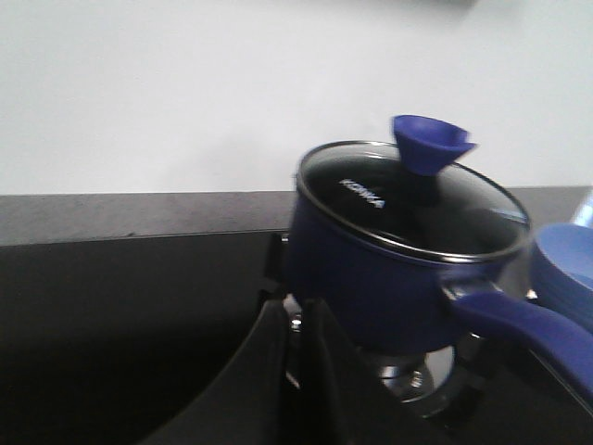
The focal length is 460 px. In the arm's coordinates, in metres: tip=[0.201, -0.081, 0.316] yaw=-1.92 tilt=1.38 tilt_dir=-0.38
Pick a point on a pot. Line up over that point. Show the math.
Pot: pixel (404, 236)
Where the gripper would land: below the picture
Offset right in the picture ≈ 0.073 m
Offset up in the picture ≈ 0.133 m
Picture right, in the arm's axes = (cos(yaw), sin(yaw)) = (cos(-1.92), sin(-1.92)) = (-0.342, -0.940)
Picture up, in the arm's axes = (-sin(yaw), cos(yaw)) = (0.940, -0.342)
Move = offset right × picture right + offset up × picture up = 0.073 × (-0.342, -0.940) + 0.133 × (0.940, -0.342) = (0.100, -0.114) m
New position = tip + move = (0.201, -0.081) + (0.100, -0.114) = (0.301, -0.195) m
Distance to move = √(0.100² + (-0.114)²) = 0.152 m
Lined up before moving (within 0.02 m)? 0.152 ≥ 0.02, so no
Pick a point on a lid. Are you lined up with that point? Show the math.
Lid: pixel (338, 180)
Where the gripper would land: below the picture
Offset right in the picture ≈ 0.040 m
Offset up in the picture ≈ 0.193 m
Picture right, in the arm's axes = (cos(yaw), sin(yaw)) = (cos(-1.92), sin(-1.92)) = (-0.342, -0.940)
Picture up, in the arm's axes = (-sin(yaw), cos(yaw)) = (0.940, -0.342)
Move = offset right × picture right + offset up × picture up = 0.040 × (-0.342, -0.940) + 0.193 × (0.940, -0.342) = (0.168, -0.104) m
New position = tip + move = (0.201, -0.081) + (0.168, -0.104) = (0.369, -0.185) m
Distance to move = √(0.168² + (-0.104)²) = 0.198 m
Lined up (within 0.02 m)? 0.198 ≥ 0.02, so no
